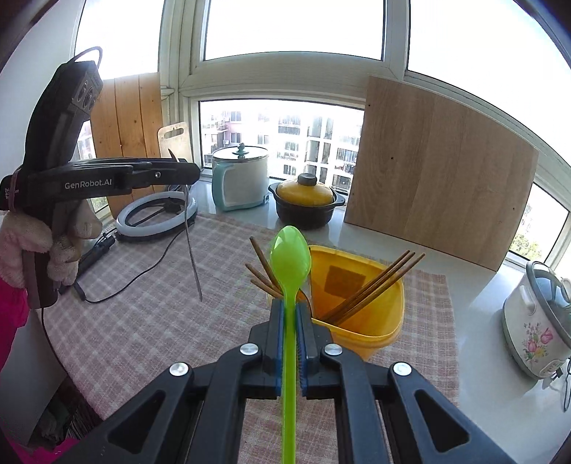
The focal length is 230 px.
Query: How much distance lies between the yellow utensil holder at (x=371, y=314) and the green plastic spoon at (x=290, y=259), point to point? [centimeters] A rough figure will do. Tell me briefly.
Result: Approximately 21 centimeters.
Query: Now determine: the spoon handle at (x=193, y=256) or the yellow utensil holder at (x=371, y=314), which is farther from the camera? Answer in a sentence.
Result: I think the spoon handle.
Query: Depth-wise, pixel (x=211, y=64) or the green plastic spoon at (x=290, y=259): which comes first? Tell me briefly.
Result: The green plastic spoon at (x=290, y=259), it seems.
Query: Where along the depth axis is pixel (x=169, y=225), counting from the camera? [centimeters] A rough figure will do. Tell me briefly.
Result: About 50 centimeters.
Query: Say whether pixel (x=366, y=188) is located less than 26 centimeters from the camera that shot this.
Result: No.
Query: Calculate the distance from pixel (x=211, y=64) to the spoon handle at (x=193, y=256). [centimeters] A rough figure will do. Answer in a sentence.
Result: It's about 63 centimeters.
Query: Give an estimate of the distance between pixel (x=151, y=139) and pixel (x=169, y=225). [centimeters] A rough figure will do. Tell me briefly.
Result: Just about 35 centimeters.
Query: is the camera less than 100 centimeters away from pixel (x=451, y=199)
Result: Yes.
